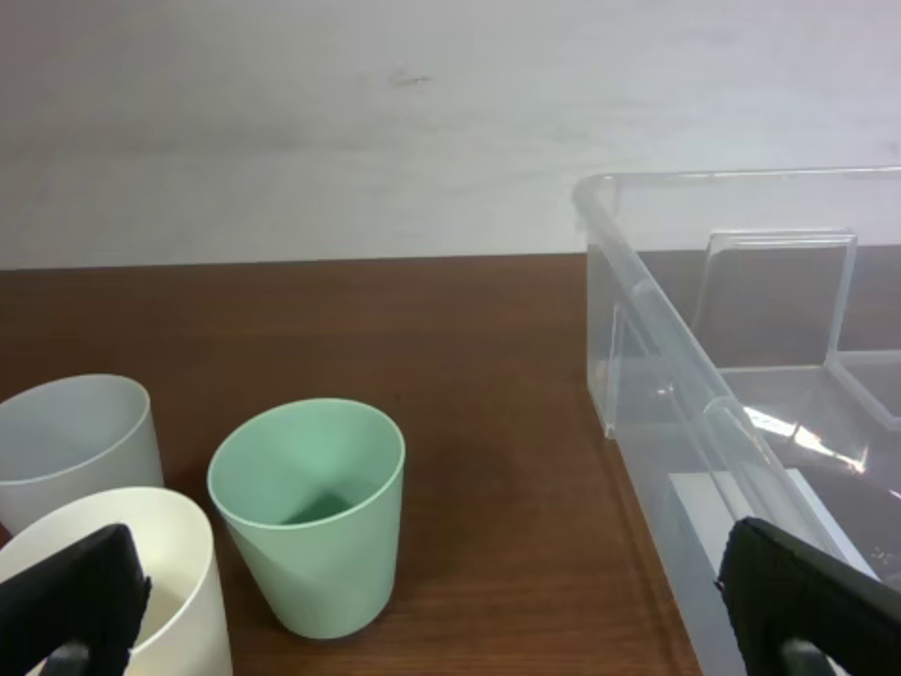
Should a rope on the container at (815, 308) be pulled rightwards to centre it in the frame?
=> no
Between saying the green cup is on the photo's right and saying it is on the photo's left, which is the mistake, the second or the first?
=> the first
